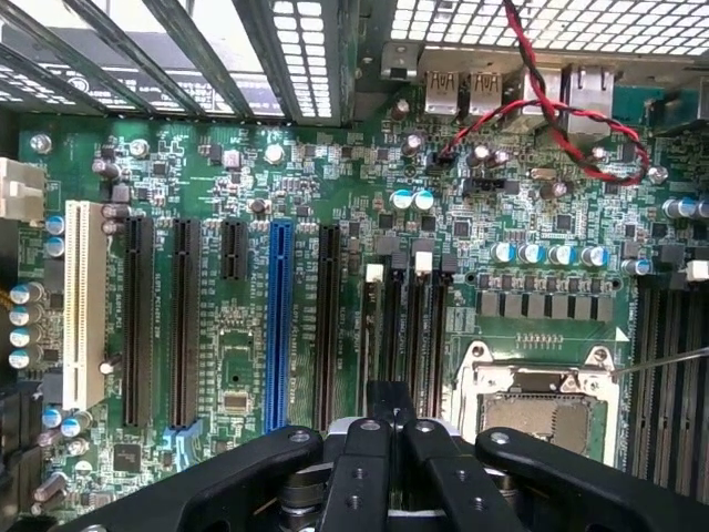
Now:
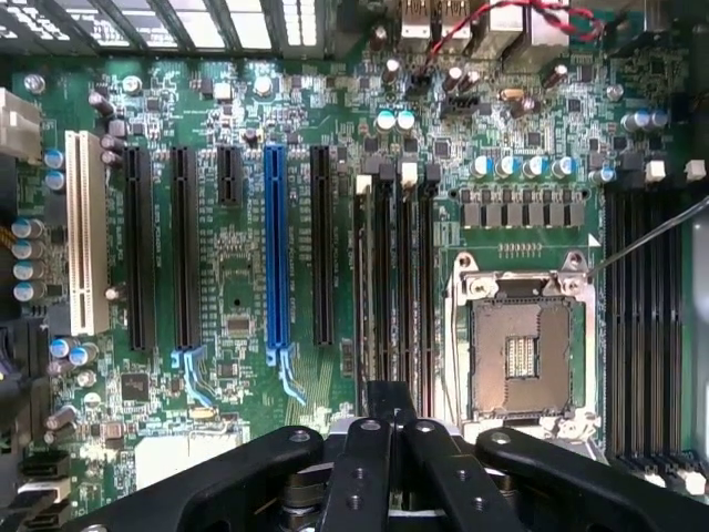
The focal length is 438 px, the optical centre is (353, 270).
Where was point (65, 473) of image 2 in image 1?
out of view
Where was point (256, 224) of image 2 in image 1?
[259, 299]
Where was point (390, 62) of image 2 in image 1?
[411, 138]
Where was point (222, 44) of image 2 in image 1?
[232, 111]
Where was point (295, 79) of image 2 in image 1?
[308, 147]
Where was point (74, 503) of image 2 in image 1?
out of view
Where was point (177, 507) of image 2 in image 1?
on the gripper
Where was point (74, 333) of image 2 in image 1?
[66, 407]
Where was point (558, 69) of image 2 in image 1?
[596, 152]
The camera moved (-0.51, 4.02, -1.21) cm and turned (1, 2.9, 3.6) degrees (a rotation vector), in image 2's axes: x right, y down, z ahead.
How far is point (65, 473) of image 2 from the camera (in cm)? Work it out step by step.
Match in image 1: out of view, so can't triangulate
Depth by eye ≈ 19.5 cm
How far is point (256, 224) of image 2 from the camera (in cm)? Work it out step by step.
Match in image 1: (259, 299)
Lens distortion: small
Without the rotation = (259, 299) rotated by (-1, -2.9, -3.6) degrees = (238, 314)
Disparity in y = 314 − 224 = 90 px
Pixels from centre = 314 − 270 = 44 px
Depth = (focal length × move down − pixels from centre × move ahead) ÷ disparity = (438 × 4.02 − 44 × (-1.21)) ÷ 90 = (1760.76 − (-53.24)) ÷ 90 = 1814 ÷ 90 = 20.2 cm
